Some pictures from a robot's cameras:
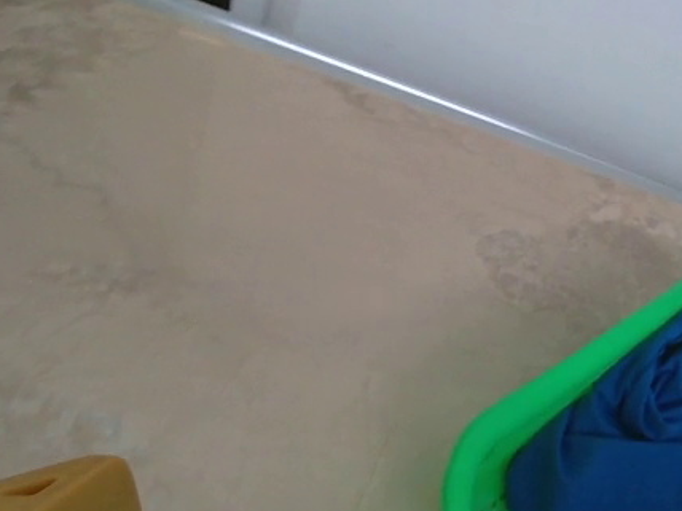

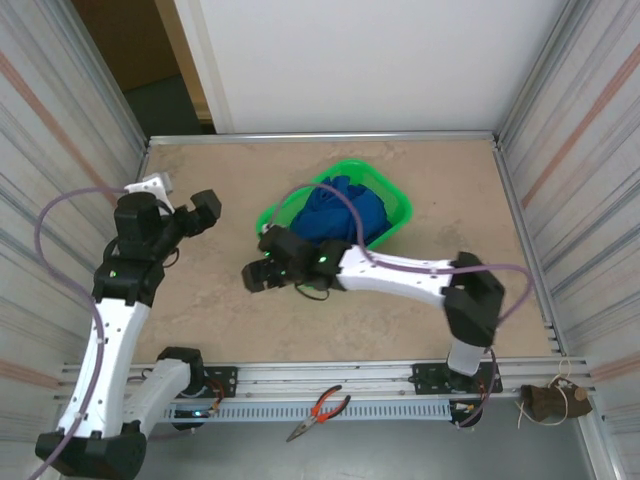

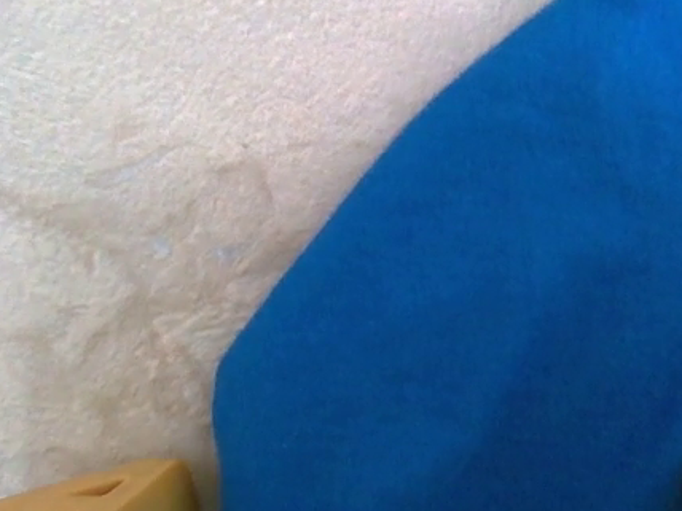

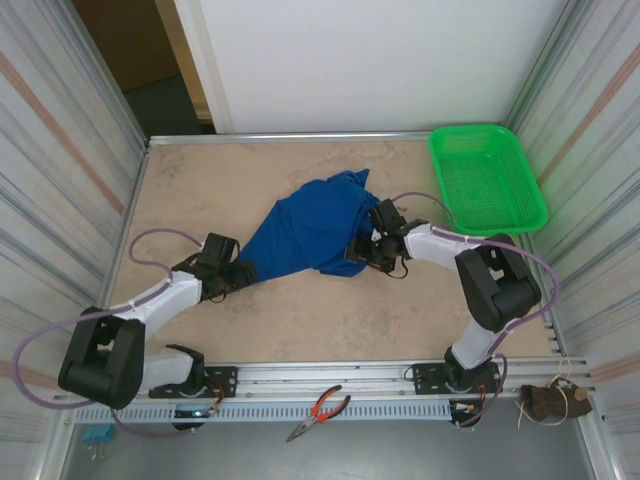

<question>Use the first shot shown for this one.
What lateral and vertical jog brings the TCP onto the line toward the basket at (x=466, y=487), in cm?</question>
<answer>right 1.4 cm / down 16.9 cm</answer>
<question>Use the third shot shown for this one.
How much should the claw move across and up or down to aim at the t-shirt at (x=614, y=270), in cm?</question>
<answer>right 2.7 cm / up 2.7 cm</answer>
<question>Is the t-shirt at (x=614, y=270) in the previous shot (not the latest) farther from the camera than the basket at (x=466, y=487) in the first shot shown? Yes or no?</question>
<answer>no</answer>
